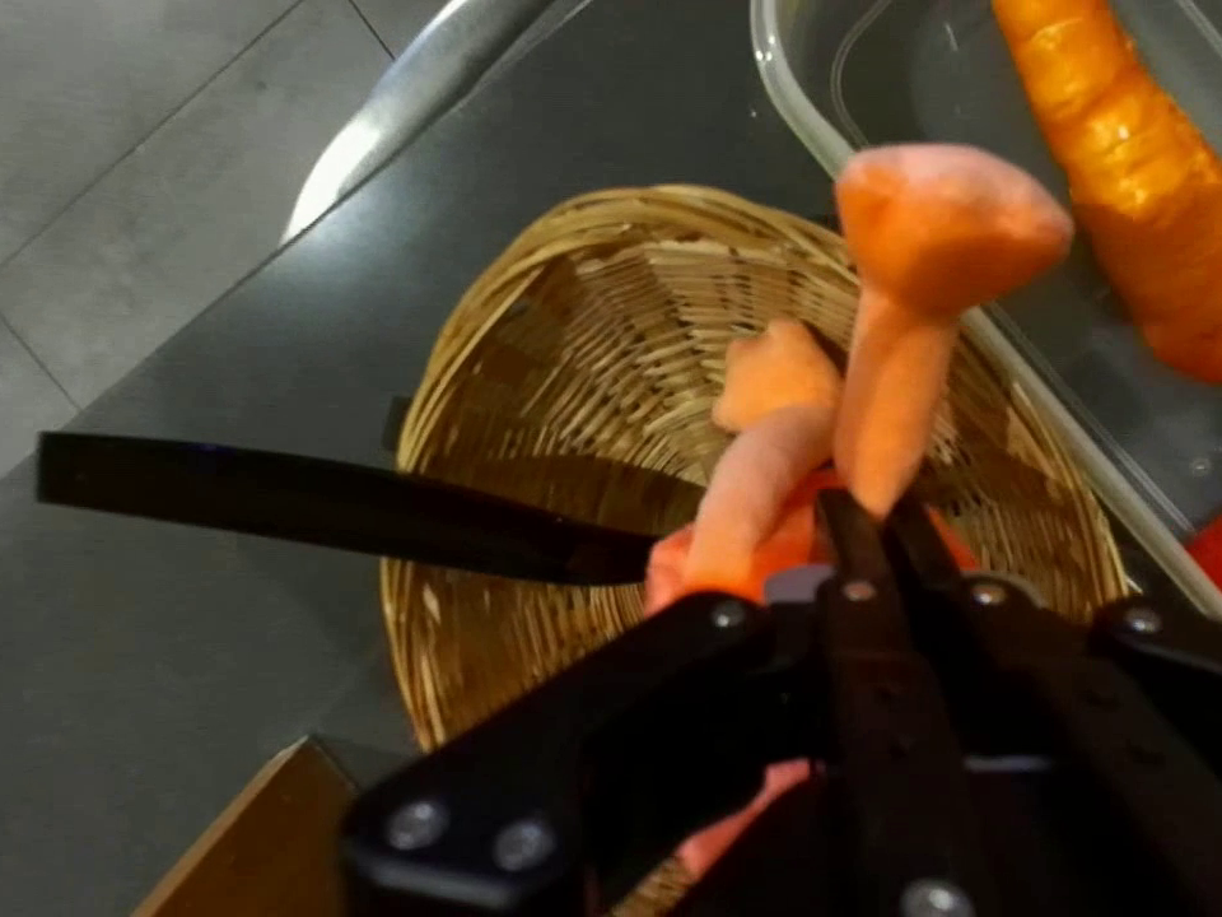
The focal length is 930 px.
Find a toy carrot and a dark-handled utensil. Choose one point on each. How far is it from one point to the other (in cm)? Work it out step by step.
Toy carrot: pixel (1162, 242), depth ≈ 21.5 cm
Dark-handled utensil: pixel (335, 502), depth ≈ 20.6 cm
Offset across the image ≈ 19.6 cm
Depth offset = 21.5 - 20.6 = 0.9 cm
Distance = √(offset across the image² + depth offset²) = √(19.6² + 0.9²) = 19.6 cm
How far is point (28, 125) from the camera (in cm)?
102.0
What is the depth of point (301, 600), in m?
0.295
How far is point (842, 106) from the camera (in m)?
0.248
